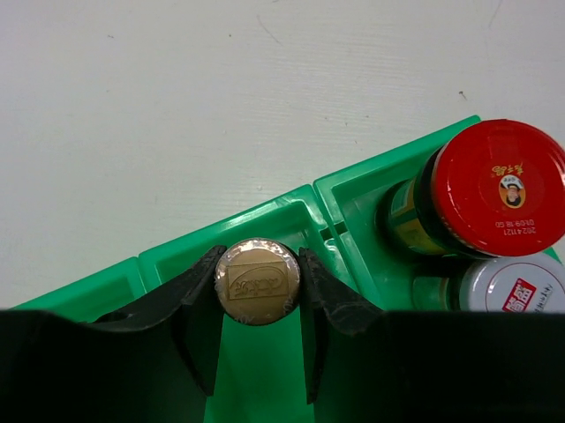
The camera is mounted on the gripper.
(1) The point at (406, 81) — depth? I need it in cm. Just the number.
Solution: 31.6
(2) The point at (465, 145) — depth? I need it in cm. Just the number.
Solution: 16.3
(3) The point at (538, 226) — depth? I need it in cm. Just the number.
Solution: 15.5
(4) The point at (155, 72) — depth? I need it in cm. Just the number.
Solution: 32.7
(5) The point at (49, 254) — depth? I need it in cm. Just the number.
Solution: 30.2
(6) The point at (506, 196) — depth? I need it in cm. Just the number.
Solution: 15.8
